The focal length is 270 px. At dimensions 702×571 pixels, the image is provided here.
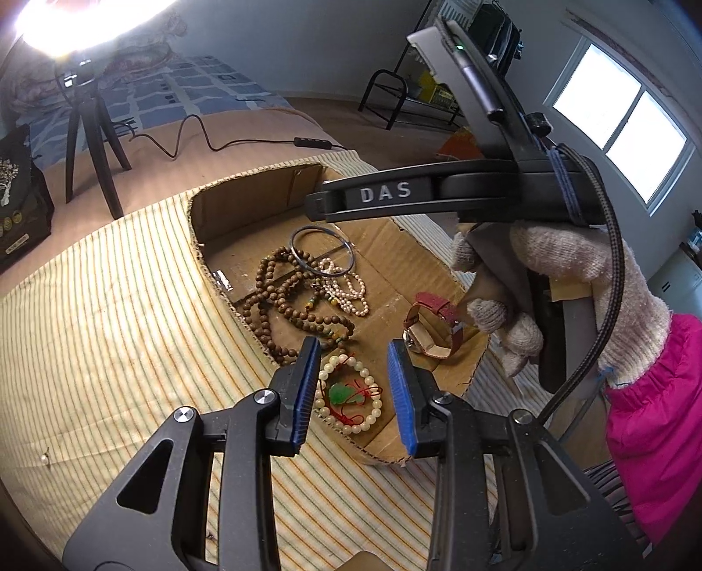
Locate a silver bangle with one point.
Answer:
(321,251)

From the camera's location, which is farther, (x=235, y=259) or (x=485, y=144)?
(x=235, y=259)

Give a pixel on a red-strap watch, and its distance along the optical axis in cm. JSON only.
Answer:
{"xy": [433, 325], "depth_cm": 25.8}

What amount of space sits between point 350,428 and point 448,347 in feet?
0.421

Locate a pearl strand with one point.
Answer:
(347,289)

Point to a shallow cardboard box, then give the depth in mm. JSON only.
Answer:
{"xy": [246, 207], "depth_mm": 257}

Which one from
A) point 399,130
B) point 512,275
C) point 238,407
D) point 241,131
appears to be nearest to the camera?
point 238,407

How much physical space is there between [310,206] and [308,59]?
1.810 meters

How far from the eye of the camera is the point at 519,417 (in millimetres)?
61

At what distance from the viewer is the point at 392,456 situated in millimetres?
146

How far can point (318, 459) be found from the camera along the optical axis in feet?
0.552

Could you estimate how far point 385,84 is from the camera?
1623 millimetres

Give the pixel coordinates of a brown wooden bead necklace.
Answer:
(281, 298)

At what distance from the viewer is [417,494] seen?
6.59 inches

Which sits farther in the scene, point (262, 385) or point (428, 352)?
point (428, 352)

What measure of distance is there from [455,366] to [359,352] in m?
0.089

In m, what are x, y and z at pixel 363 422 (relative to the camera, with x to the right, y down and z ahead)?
(0.010, 0.114, 0.190)

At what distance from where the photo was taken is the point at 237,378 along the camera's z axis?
7.32 inches

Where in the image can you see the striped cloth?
(109, 316)

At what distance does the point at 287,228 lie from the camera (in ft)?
0.948

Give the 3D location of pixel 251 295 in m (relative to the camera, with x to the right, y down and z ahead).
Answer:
(-0.088, 0.016, 0.227)

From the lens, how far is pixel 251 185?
0.243 m

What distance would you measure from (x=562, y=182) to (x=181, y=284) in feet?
0.899
